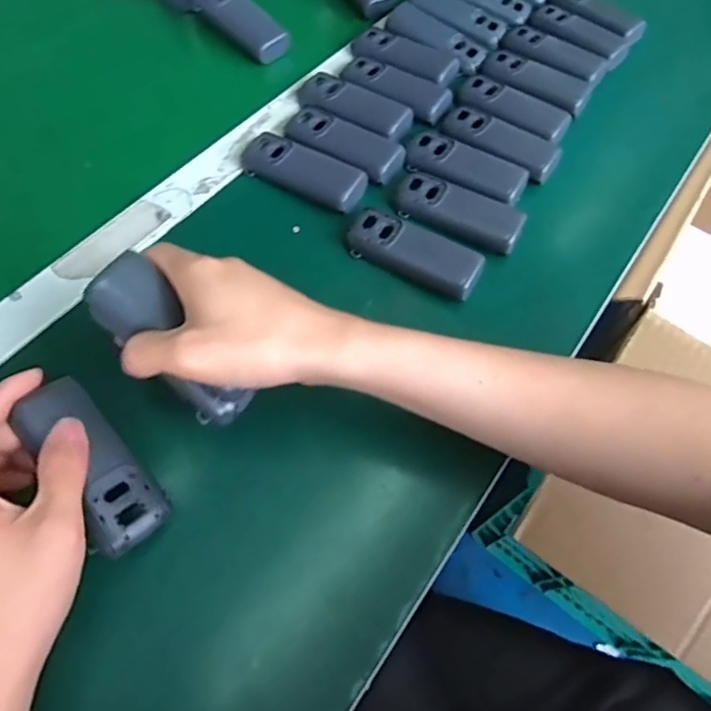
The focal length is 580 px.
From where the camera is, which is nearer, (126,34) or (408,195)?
(408,195)

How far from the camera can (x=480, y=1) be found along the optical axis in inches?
21.41

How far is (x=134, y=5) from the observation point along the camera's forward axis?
37.76 inches

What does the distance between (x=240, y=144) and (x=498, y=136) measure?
8.84 inches

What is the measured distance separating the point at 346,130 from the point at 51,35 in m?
0.796

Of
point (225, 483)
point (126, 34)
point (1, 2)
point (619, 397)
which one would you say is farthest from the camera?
point (126, 34)

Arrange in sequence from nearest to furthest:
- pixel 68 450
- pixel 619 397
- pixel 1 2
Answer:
pixel 619 397
pixel 68 450
pixel 1 2

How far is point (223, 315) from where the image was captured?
1.007 feet

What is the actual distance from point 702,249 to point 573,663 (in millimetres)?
621

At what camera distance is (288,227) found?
0.449m

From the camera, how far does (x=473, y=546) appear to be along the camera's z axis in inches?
41.63

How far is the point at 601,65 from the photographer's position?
51.5cm

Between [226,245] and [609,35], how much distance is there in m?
0.436

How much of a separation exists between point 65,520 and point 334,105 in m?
0.369

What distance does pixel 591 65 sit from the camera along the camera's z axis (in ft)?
1.684

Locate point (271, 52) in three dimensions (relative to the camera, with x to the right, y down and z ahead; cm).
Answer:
(-8.0, -28.9, 51.7)

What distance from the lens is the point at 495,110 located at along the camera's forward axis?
1.617ft

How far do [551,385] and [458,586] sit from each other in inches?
32.78

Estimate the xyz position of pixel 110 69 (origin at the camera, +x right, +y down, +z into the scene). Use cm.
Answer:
(-45.3, -53.3, 102.3)

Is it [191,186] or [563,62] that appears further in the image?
[563,62]

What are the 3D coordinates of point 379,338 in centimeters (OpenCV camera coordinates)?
(1.3, -1.1, 31.2)

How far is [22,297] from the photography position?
41.7cm
